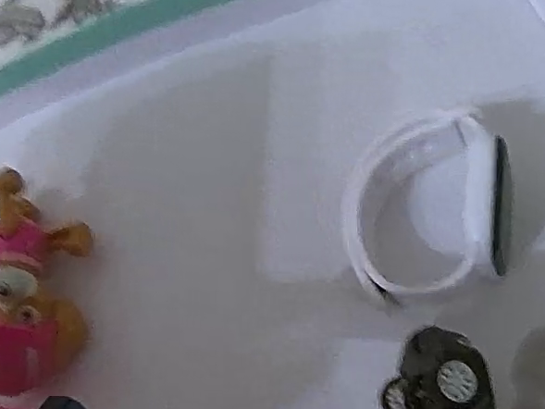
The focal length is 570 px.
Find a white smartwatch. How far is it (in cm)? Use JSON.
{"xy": [432, 139], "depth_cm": 17.1}
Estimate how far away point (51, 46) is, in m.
0.207
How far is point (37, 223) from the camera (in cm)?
18.1
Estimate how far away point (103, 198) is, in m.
0.205
